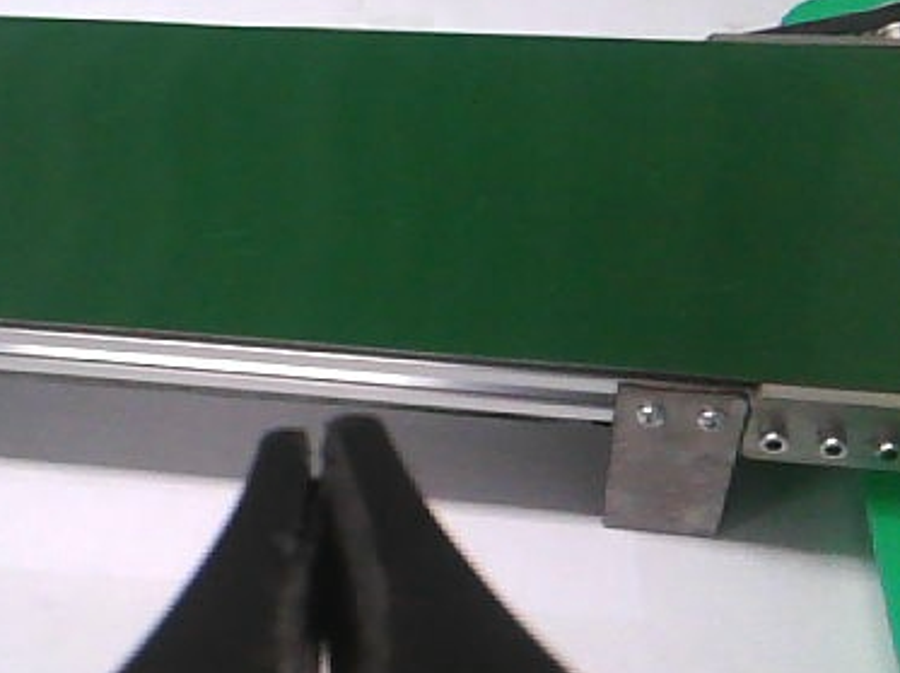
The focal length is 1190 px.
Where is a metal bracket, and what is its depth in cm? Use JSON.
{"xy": [674, 430], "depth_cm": 33.0}
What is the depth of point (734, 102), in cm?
40.0
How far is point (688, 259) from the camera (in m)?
0.351
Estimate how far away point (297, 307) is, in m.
0.349
